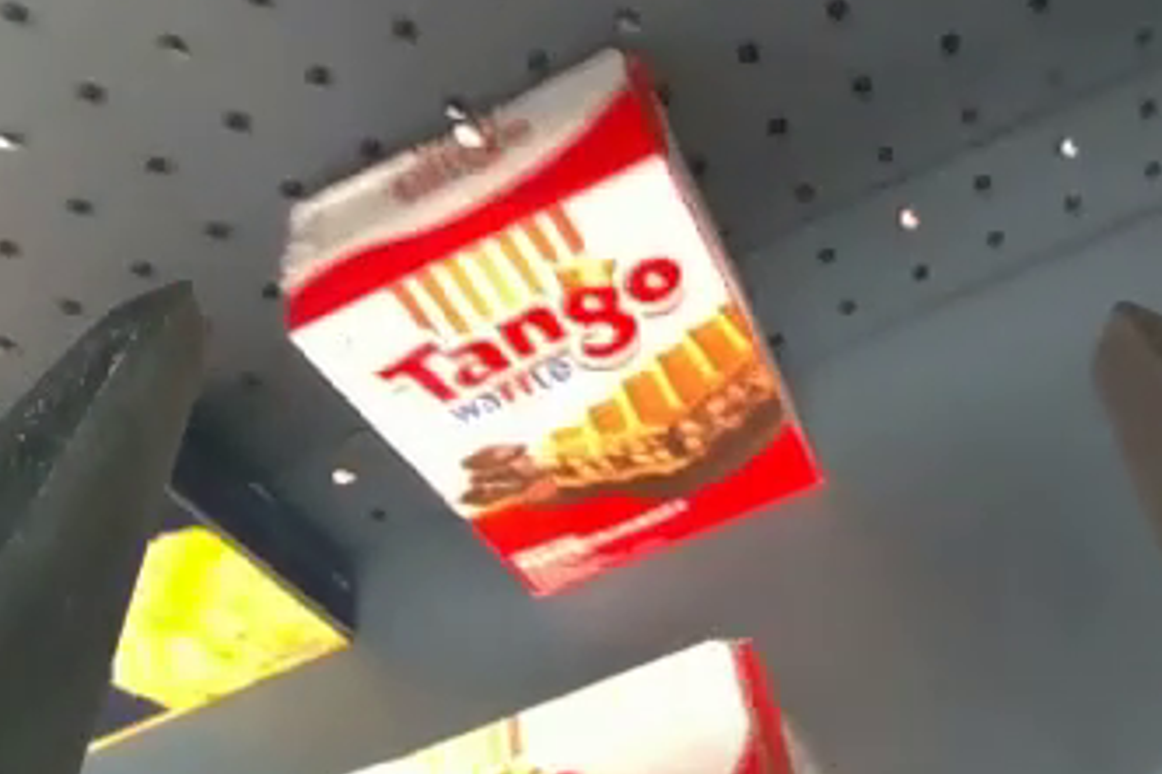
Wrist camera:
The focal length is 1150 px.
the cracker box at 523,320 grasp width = 9.9 centimeters
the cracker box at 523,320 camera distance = 28.1 centimeters
